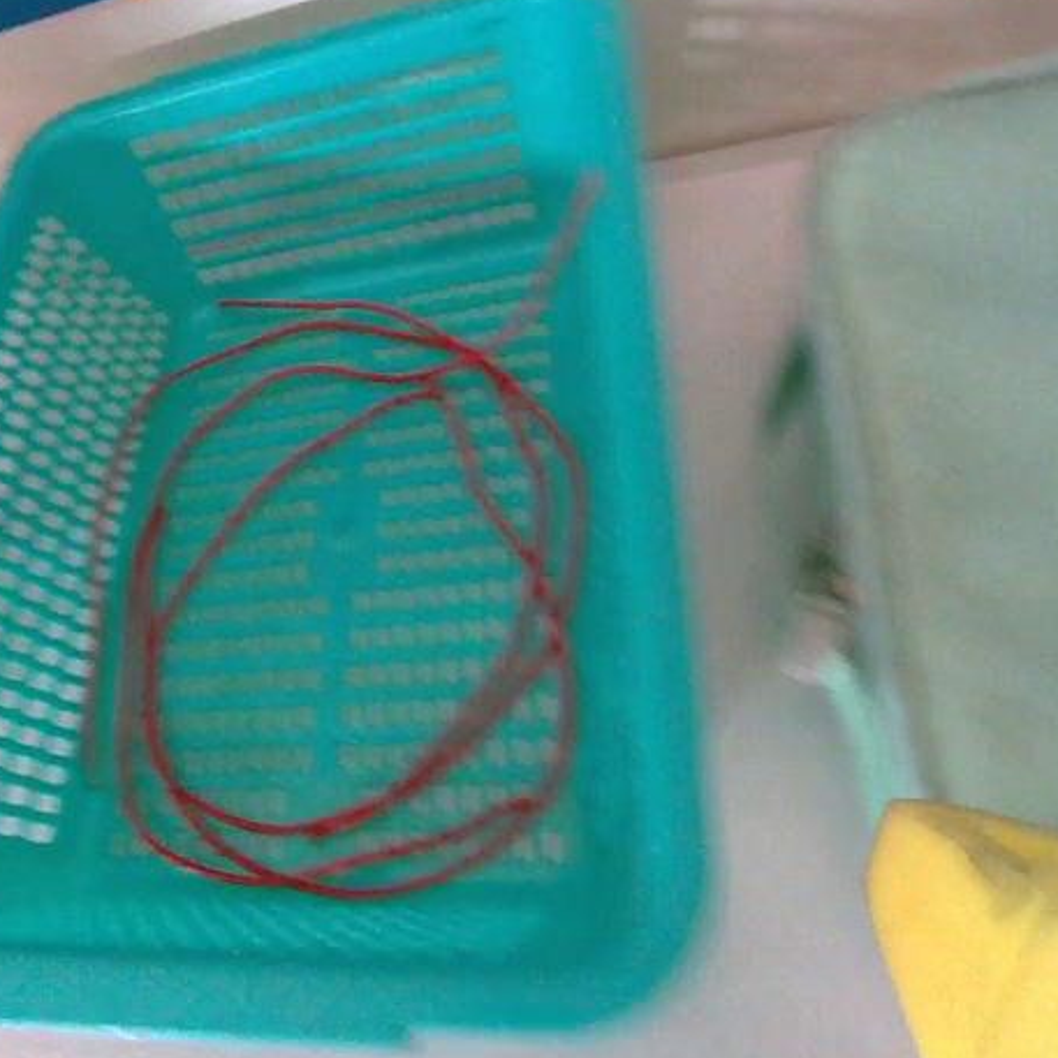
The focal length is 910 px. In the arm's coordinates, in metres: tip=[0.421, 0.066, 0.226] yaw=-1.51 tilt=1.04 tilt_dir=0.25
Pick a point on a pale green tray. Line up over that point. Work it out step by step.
Pale green tray: pixel (989, 431)
Where the gripper would land: (572, 956)
Error right in the image ≈ 0.110 m
Error up in the image ≈ 0.117 m
Image right, in the arm's axes = (cos(yaw), sin(yaw)) = (cos(-1.51), sin(-1.51)) = (0.061, -0.998)
Image up, in the arm's axes = (-sin(yaw), cos(yaw)) = (0.998, 0.061)
Move = error right · image right + error up · image up = 0.110 · (0.061, -0.998) + 0.117 · (0.998, 0.061) = (0.123, -0.103) m
Goal = tip + move = (0.421, 0.066) + (0.123, -0.103) = (0.544, -0.037) m
Distance to move = √(0.123² + (-0.103)²) = 0.160 m
Lined up before the move (within 0.02 m)? 0.160 ≥ 0.02, so no
